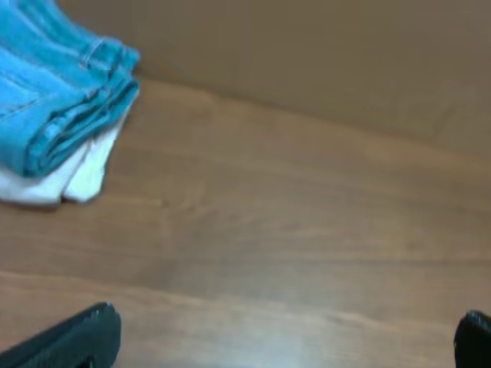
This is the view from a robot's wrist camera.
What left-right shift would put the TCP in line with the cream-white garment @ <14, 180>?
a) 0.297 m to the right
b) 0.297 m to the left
b
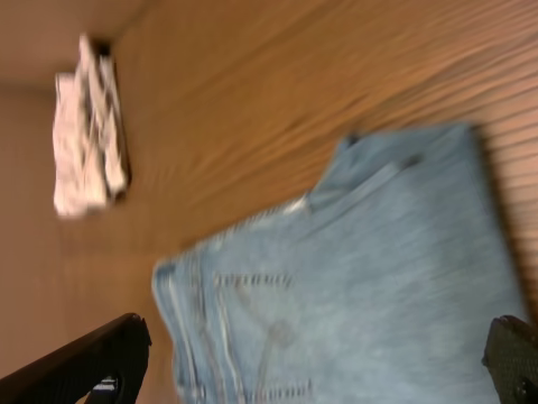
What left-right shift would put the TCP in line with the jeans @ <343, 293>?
0.018 m to the right
